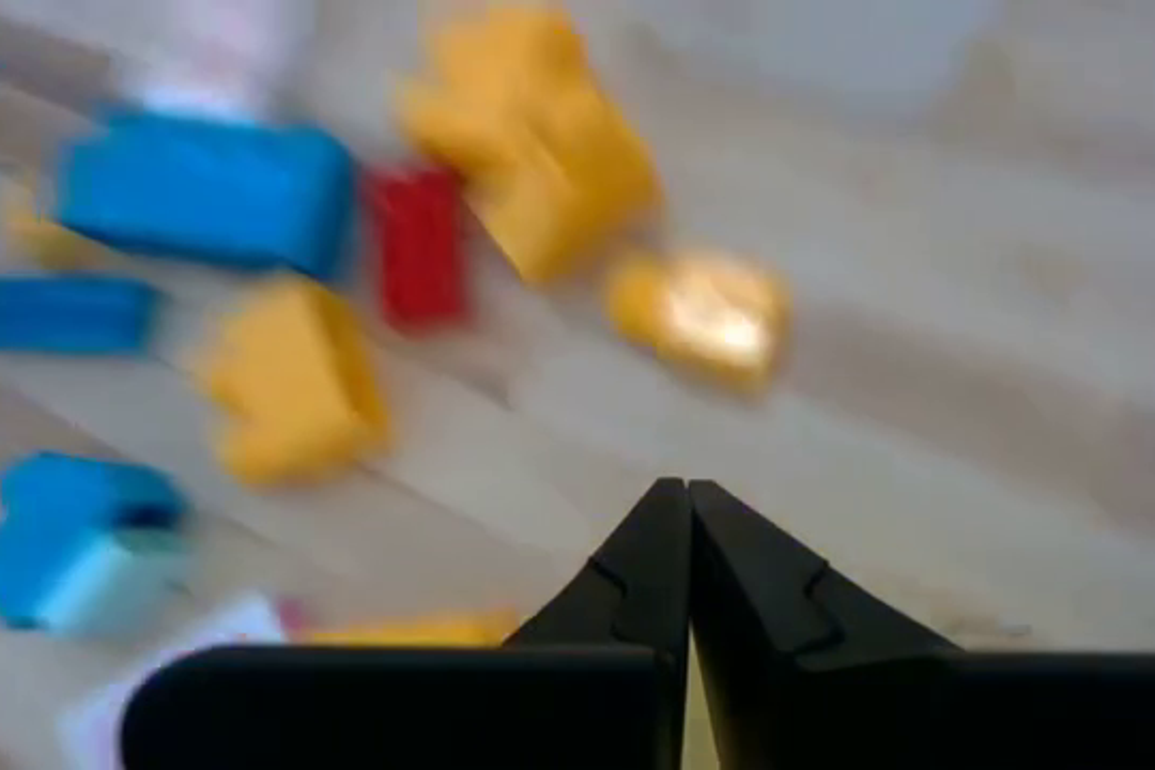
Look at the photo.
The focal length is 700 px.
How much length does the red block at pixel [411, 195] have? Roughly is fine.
63 mm.
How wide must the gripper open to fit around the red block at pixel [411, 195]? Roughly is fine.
32 mm.
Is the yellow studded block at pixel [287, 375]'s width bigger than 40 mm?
Yes.
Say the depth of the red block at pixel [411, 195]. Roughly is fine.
272 mm.
